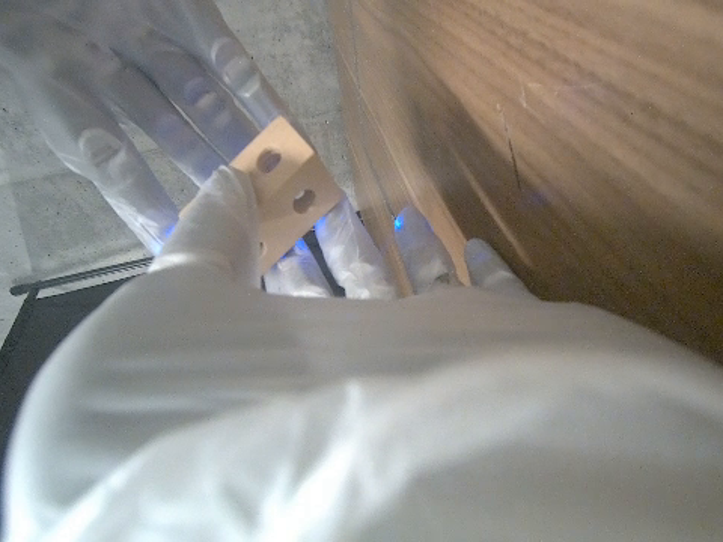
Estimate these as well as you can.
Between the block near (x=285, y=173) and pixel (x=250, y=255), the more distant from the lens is the block near (x=285, y=173).
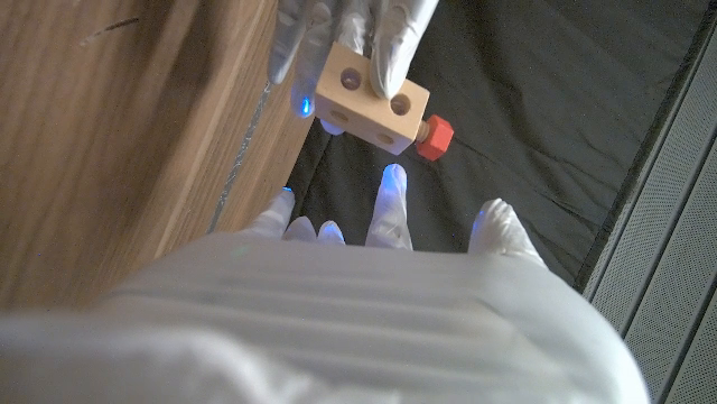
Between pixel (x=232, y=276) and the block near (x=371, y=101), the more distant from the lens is the block near (x=371, y=101).
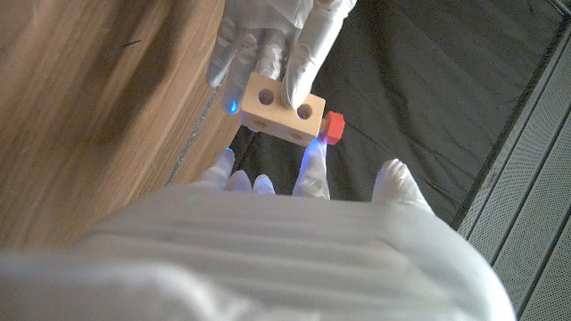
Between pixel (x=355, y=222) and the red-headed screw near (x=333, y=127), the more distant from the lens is the red-headed screw near (x=333, y=127).
